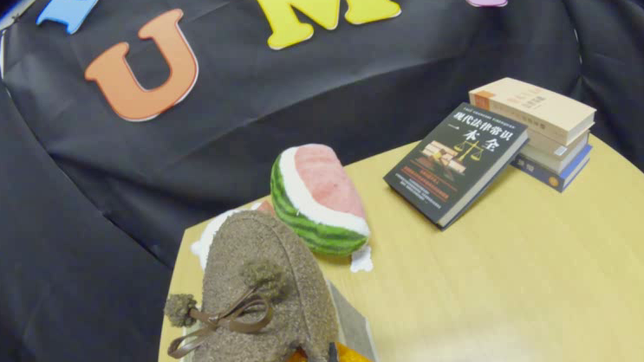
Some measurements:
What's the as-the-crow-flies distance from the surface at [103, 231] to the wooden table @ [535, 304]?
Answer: 1106 millimeters
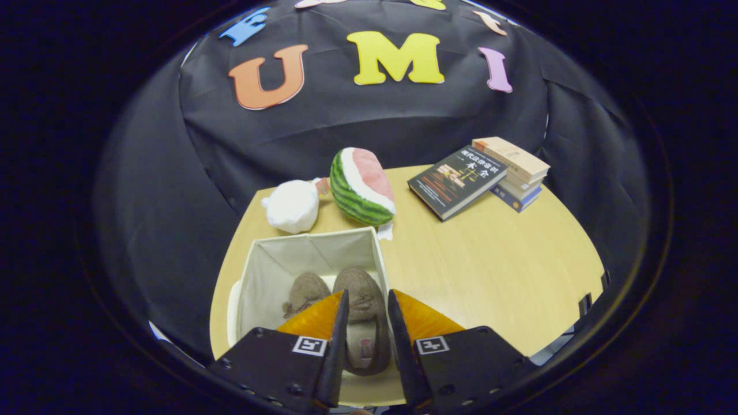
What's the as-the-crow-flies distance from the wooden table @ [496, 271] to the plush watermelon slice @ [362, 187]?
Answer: 366 millimeters
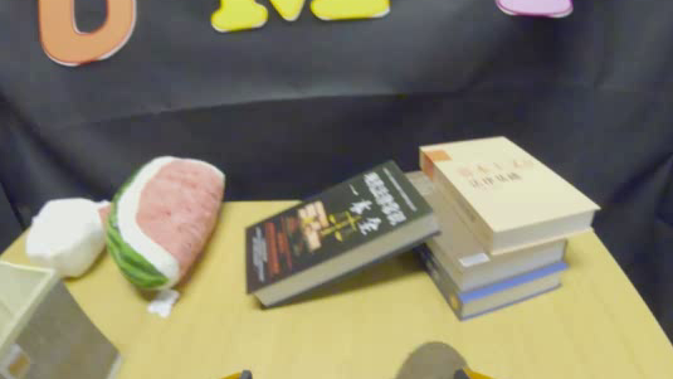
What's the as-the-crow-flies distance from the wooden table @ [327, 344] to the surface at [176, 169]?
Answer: 407 millimeters
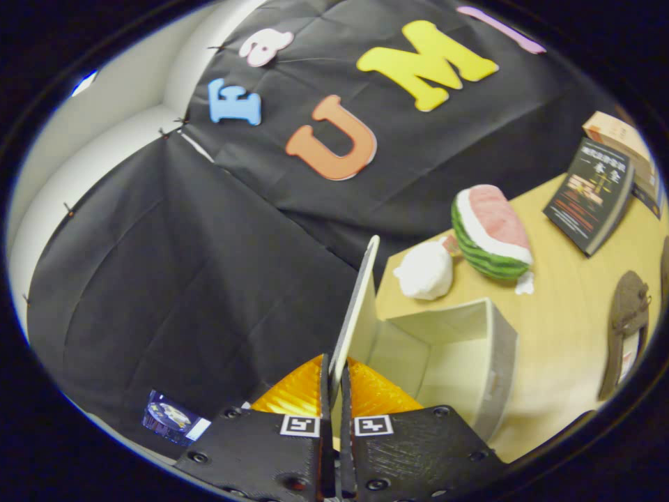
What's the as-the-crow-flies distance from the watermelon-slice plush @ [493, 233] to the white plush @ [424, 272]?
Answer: 204 millimeters
